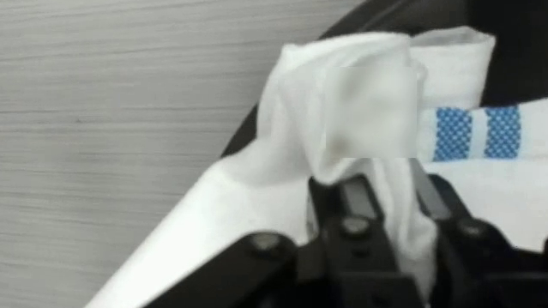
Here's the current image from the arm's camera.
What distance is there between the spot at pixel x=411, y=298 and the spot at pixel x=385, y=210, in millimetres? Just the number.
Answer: 47
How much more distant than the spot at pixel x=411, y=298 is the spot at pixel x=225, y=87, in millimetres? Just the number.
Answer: 150
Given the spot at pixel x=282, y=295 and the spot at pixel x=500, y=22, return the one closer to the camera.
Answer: spot at pixel x=282, y=295
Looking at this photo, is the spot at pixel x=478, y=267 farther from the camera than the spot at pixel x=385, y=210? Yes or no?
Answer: no
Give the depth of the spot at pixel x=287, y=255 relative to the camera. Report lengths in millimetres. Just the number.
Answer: 119
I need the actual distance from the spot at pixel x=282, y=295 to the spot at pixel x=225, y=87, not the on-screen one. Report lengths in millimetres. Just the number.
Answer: 144
